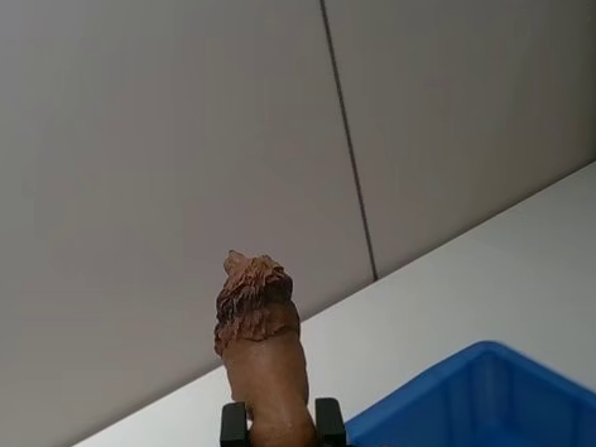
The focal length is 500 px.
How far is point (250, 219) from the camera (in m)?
0.498
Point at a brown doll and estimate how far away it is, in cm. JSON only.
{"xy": [256, 335], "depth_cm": 17.4}
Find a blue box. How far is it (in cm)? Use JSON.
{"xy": [489, 416], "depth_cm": 35.6}
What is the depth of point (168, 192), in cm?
45.2
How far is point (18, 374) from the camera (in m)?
0.431
